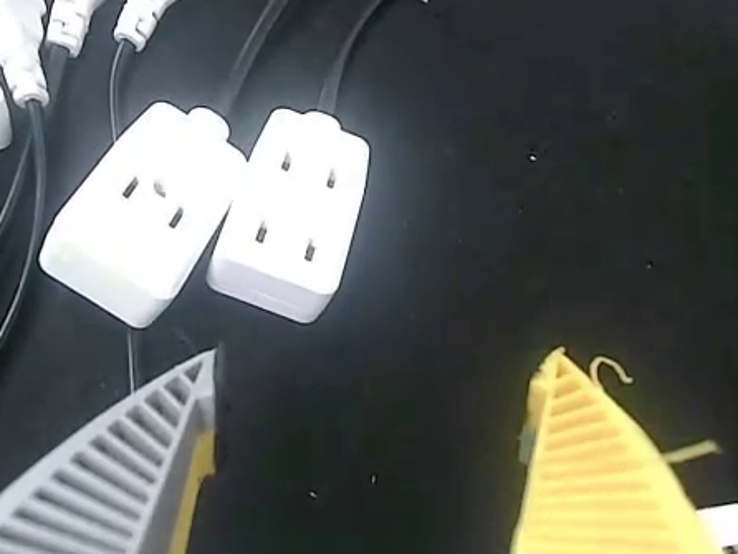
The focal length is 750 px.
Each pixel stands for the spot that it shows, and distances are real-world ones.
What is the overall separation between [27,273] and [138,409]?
8.3 cm

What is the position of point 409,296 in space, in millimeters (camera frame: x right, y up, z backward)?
(11, -5, -203)

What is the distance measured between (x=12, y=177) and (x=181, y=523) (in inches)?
4.64

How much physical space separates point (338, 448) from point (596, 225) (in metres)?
0.106

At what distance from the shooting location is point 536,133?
0.240m

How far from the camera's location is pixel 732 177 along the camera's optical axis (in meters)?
0.255

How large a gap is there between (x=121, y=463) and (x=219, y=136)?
10.9 cm

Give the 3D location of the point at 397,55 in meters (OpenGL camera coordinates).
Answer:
(0.009, 0.070, -0.237)

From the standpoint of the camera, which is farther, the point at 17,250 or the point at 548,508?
the point at 17,250

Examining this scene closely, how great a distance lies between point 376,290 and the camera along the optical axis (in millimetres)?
201

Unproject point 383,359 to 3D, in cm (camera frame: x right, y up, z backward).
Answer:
(0.3, -2.1, -19.4)

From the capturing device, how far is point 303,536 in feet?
0.562

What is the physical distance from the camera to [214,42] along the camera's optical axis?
21.8 cm

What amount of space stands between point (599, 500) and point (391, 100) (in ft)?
0.506

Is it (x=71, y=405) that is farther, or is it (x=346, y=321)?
(x=346, y=321)

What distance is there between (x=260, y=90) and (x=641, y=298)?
12.4 centimetres

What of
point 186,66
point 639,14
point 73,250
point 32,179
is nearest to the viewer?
point 73,250

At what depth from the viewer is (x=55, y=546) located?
81 mm

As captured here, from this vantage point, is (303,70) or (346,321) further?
(303,70)

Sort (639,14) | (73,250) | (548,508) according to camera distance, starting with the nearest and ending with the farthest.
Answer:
1. (548,508)
2. (73,250)
3. (639,14)

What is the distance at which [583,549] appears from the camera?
92mm

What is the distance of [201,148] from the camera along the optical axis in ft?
0.589

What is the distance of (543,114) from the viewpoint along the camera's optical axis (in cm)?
24.3
